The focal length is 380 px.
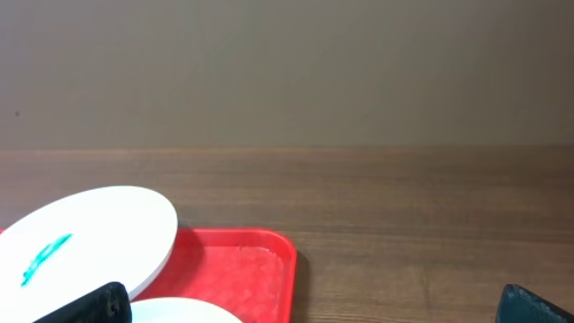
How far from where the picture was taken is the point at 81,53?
60.6 cm

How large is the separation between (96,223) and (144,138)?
255 millimetres

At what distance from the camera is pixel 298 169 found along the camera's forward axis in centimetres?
54.8

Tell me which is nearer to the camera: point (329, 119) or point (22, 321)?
point (22, 321)

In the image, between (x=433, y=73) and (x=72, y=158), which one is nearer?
(x=433, y=73)

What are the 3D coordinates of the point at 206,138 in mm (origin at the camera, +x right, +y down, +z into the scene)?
(-131, -38, 642)

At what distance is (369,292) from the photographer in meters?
0.33

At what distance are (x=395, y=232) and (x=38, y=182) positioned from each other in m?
0.51

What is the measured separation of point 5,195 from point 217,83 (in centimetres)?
32.8

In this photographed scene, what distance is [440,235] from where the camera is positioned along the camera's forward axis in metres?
0.39

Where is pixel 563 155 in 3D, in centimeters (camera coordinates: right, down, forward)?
(39.8, -0.9, 51.8)

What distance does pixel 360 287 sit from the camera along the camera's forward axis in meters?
0.34

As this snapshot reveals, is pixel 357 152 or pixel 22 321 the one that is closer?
pixel 22 321

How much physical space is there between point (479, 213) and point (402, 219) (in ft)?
0.29

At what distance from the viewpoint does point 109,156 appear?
64.1cm

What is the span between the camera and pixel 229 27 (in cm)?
55.1

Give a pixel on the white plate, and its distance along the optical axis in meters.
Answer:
(70, 258), 0.392 meters

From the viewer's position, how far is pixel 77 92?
640 mm
